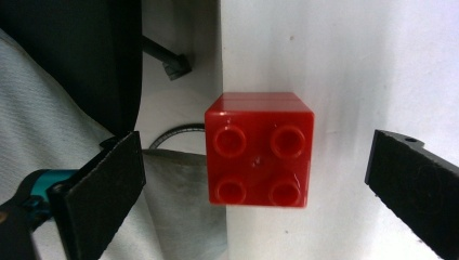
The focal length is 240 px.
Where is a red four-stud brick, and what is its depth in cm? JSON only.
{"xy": [259, 148], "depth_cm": 7.0}
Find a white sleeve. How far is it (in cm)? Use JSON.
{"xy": [65, 134], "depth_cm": 20.2}
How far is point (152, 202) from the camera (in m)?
0.263
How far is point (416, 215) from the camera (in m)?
0.071
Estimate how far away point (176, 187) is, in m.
0.300
